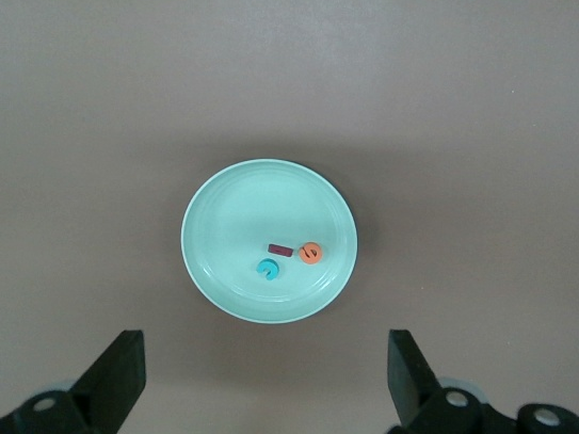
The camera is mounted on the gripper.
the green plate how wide 19.7 centimeters.
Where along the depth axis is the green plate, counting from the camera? 47.6 centimeters.
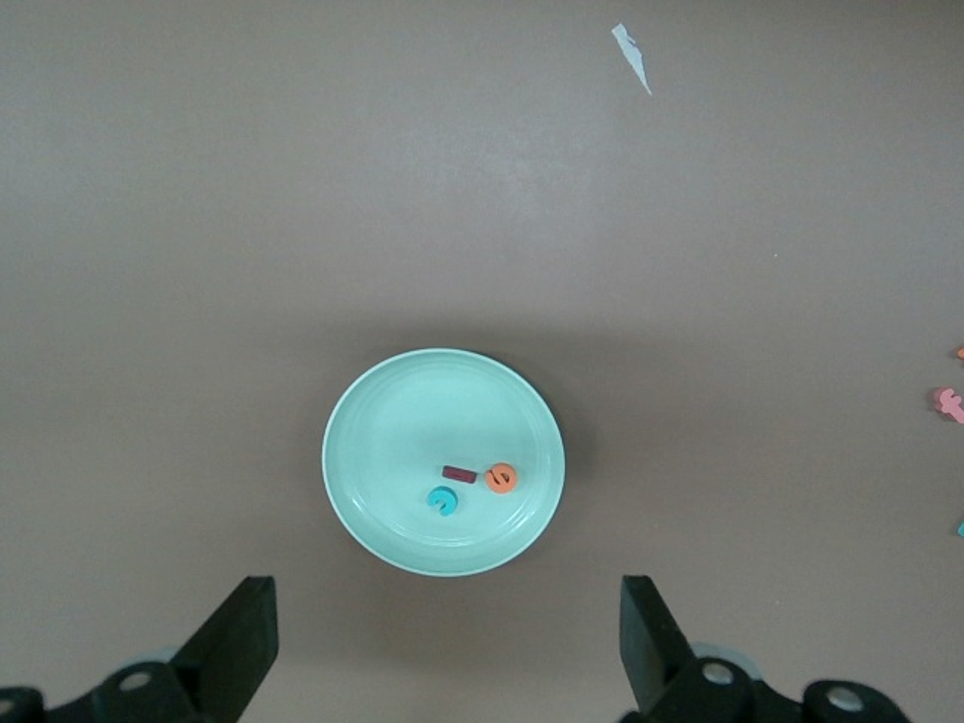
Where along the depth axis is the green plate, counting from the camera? 48.9 centimeters.
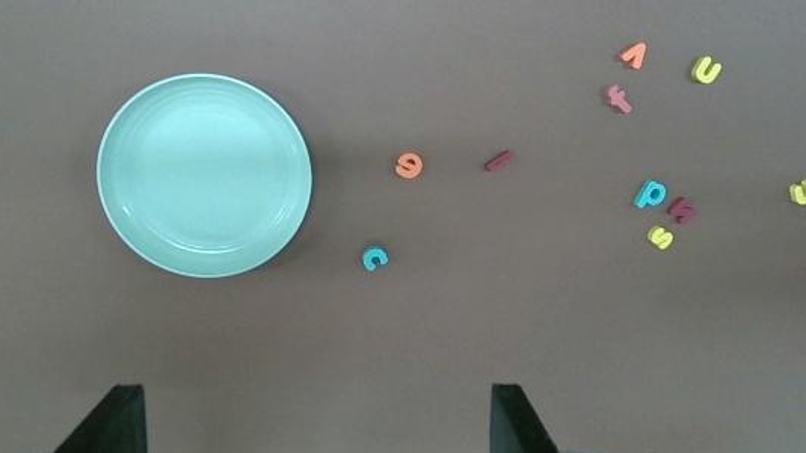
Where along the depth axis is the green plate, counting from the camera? 56.7 centimeters.
